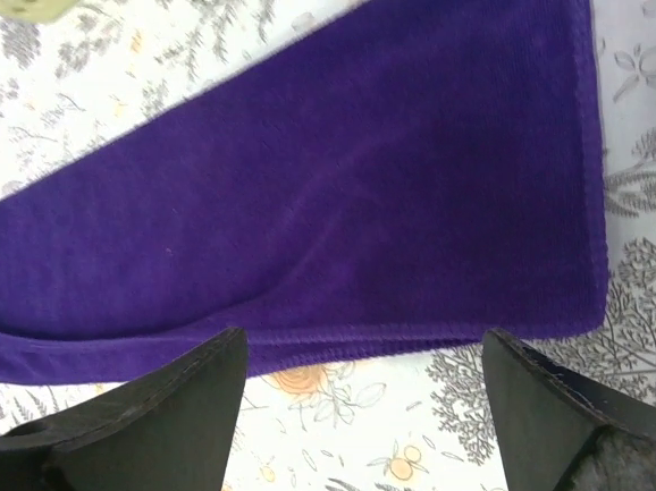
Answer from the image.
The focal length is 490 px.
Operator: How far in front of the tool tip does the purple towel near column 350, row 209 sit along the tool axis, ignoring sideways offset? Give it in inches.
Robot: 3.0 inches or so.
Operator: Is the gripper pointing at the purple towel tightly enough, meaning within 0.35 inches? (yes/no)
Robot: no
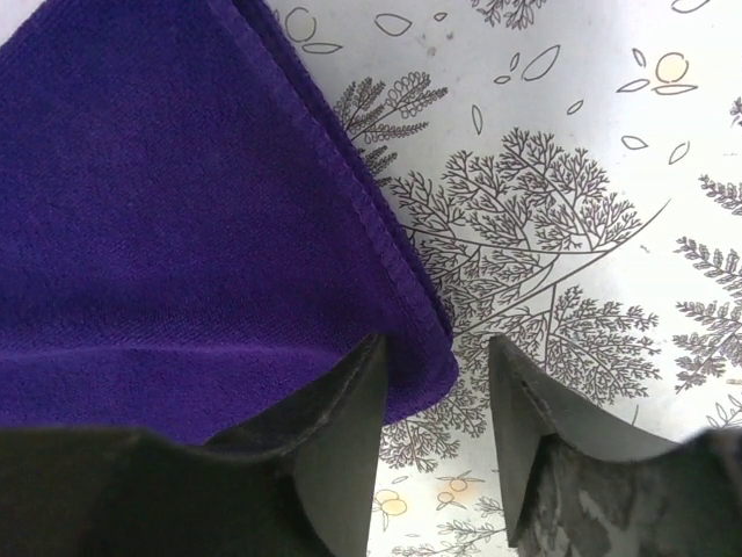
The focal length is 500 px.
Operator: How far in front of the tool tip does the purple cloth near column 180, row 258 sit along the tool axis, ignoring sideways offset? Give it in inches.
Robot: 1.1 inches or so.
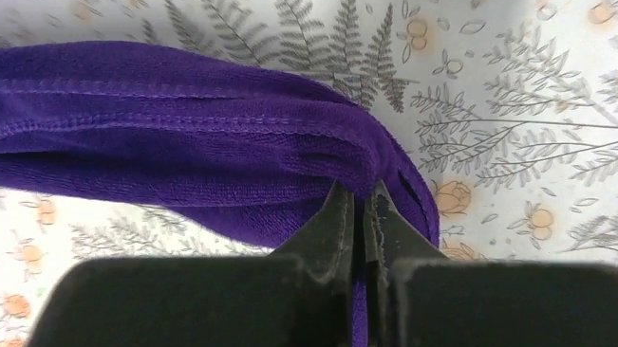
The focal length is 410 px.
Operator: How far in front of the tool tip does the purple cloth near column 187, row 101 sit along the tool axis, ignoring sideways offset? Give it in inches.
Robot: 0.8 inches or so.
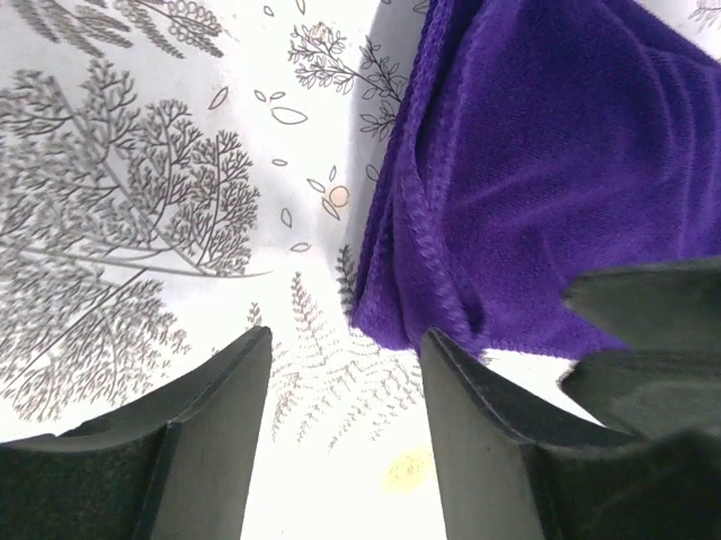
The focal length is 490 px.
Operator: How far in front of the tool tip does the purple cloth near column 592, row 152 sit along the tool axis, ignoring sideways offset? Give it in inches.
Robot: 3.2 inches or so.
